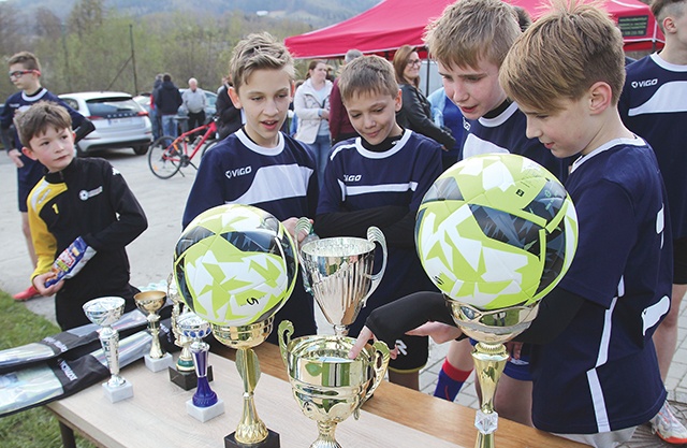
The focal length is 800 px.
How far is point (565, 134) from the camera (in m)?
1.458
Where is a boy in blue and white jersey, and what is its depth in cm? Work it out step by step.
Position in the image: (382, 191)
Endpoints: (366, 59), (405, 385)
Span in the image = √((405 − 366)² + (385 − 59)²) = 328 px
Physical span ≈ 89.7 cm
Distance from the camera = focal length × physical span / span in the image = 800 × 89.7 / 328 = 218.8 cm
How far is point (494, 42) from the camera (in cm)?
179.0
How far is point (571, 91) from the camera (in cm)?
141.6
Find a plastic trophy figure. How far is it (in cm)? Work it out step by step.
Position in the image: (181, 342)
Endpoints: (171, 273), (189, 389)
Span in the image = √((189 − 171)² + (389 − 273)²) = 117 px
Physical span ≈ 26.8 cm
Distance from the camera = focal length × physical span / span in the image = 800 × 26.8 / 117 = 183.2 cm
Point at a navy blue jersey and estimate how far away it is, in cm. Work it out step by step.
Position in the image: (612, 295)
Endpoints: (590, 433), (633, 139)
Span in the image = √((633 − 590)² + (433 − 139)²) = 297 px
Physical span ≈ 54.9 cm
Distance from the camera = focal length × physical span / span in the image = 800 × 54.9 / 297 = 147.9 cm
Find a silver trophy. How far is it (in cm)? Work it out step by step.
Position in the image: (340, 273)
Endpoints: (338, 237), (345, 335)
Span in the image = √((345 − 338)² + (335 − 237)²) = 98 px
Physical span ≈ 18.3 cm
Distance from the camera = focal length × physical span / span in the image = 800 × 18.3 / 98 = 149.4 cm
